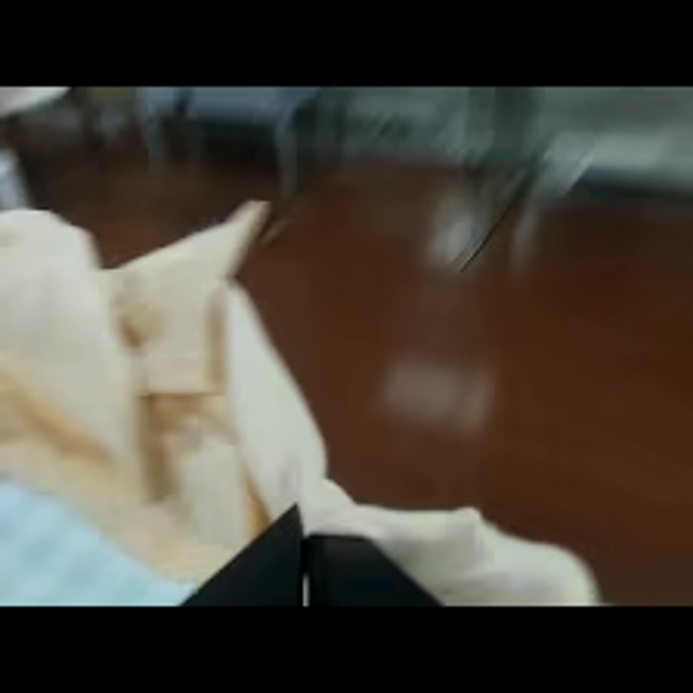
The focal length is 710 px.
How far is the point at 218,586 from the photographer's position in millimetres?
138
